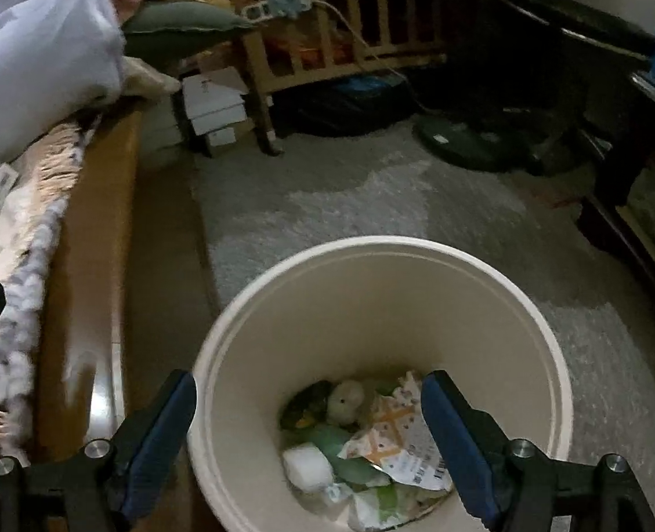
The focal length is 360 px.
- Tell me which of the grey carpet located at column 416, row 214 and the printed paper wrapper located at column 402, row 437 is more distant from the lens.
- The grey carpet
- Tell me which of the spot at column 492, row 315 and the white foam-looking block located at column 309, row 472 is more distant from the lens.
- The white foam-looking block located at column 309, row 472
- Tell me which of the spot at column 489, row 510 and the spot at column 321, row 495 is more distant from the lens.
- The spot at column 321, row 495
